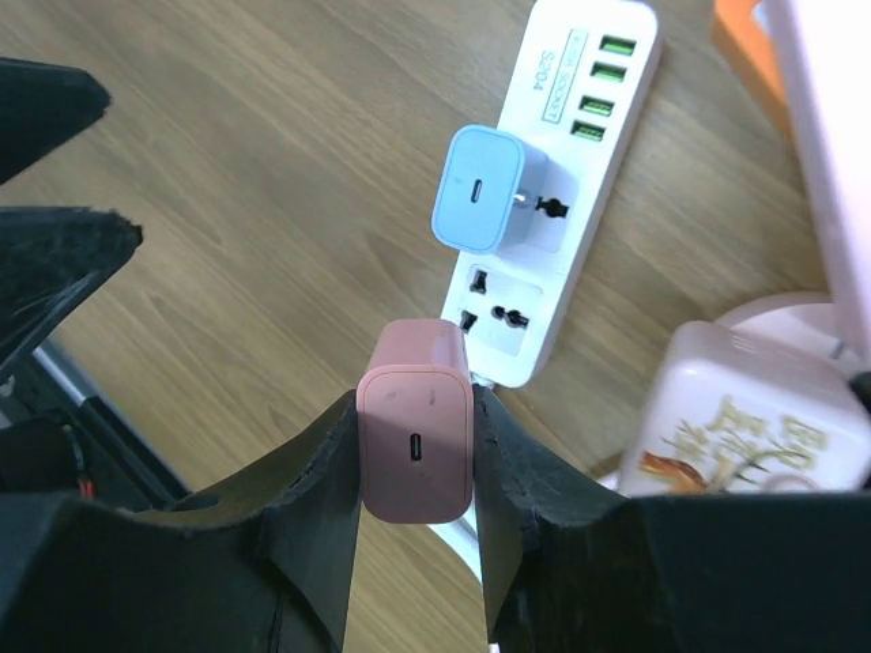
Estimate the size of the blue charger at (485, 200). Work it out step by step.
Physical size ≈ 4.1 cm
Edges: (471, 251), (505, 132)
Size in the image = √((505 - 471)² + (251 - 132)²) = 124 px
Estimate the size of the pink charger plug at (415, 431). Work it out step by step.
Physical size ≈ 5.6 cm
Edges: (415, 320), (415, 523)
Size in the image = 523 - 320 = 203 px
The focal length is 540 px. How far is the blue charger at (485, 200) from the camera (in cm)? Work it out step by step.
Depth = focal length · physical size / size in the image = 540 · 4.1 / 124 = 17.9 cm
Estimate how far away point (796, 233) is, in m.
0.21
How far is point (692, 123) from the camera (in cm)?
21.5
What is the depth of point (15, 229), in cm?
11.4
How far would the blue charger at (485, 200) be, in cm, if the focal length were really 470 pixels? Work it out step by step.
Depth = focal length · physical size / size in the image = 470 · 4.1 / 124 = 15.5 cm
